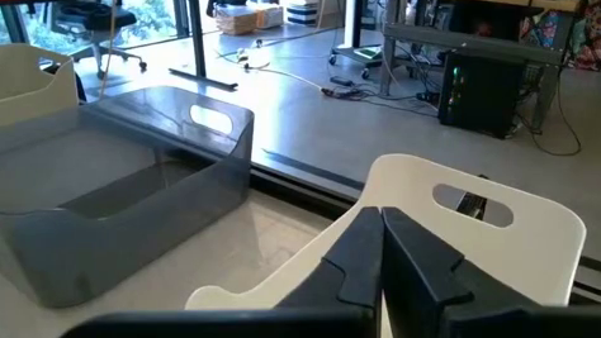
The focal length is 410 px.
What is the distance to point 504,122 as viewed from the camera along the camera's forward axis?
2.54 m

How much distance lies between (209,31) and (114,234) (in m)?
4.98

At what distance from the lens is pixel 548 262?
232mm

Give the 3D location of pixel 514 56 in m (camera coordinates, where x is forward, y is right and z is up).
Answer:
(2.422, 1.347, 0.712)

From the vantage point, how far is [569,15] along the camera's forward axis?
7.534ft

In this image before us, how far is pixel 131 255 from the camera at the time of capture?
335 mm

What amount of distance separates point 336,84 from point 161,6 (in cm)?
211.4

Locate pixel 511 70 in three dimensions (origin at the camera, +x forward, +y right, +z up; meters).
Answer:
(2.406, 1.319, 0.618)

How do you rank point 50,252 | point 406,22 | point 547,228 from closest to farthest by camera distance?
point 547,228
point 50,252
point 406,22

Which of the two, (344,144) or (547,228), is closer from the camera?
(547,228)

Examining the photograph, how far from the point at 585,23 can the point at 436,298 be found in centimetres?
530.7

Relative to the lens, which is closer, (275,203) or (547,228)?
(547,228)

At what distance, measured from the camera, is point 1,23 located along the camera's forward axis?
309.8 centimetres

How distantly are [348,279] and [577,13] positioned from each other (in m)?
2.91

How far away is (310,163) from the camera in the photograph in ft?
7.38

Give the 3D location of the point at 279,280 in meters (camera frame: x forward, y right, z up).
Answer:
(0.234, -0.011, -0.062)

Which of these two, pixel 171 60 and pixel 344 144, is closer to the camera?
pixel 344 144

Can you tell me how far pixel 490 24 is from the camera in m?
2.92

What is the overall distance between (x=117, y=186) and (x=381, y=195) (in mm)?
274

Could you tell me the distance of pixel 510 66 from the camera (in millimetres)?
2402

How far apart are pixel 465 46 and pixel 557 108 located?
3.696ft

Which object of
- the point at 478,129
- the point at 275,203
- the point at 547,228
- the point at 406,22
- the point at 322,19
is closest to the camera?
the point at 547,228

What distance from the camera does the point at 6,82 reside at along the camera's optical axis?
22.20 inches
